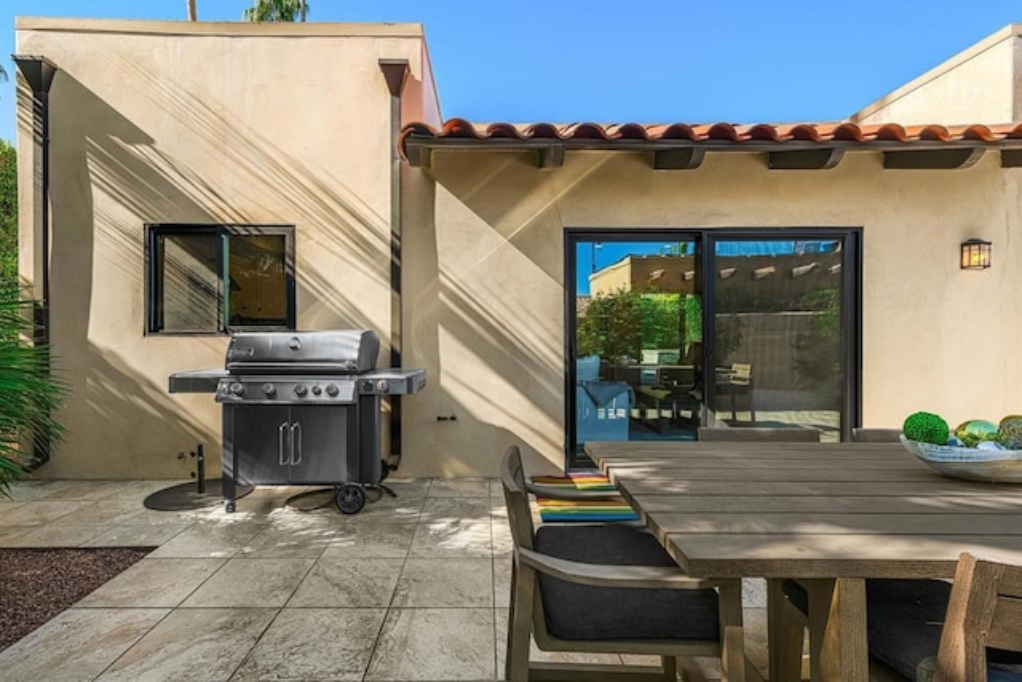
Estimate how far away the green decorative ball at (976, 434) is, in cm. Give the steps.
Edges: (955, 437), (997, 426)
Physical size: about 14.9 cm
Size in the image = sqrt((997 - 955)^2 + (437 - 426)^2) = 43 px
Focal length: about 560 px
Distance from the camera = focal length * physical size / size in the image = 560 * 14.9 / 43 = 194.0 cm
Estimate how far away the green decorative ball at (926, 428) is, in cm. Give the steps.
Edges: (902, 425), (950, 432)
Physical size: about 16.6 cm
Size in the image = sqrt((950 - 902)^2 + (432 - 425)^2) = 49 px
Distance from the camera = focal length * physical size / size in the image = 560 * 16.6 / 49 = 189.7 cm
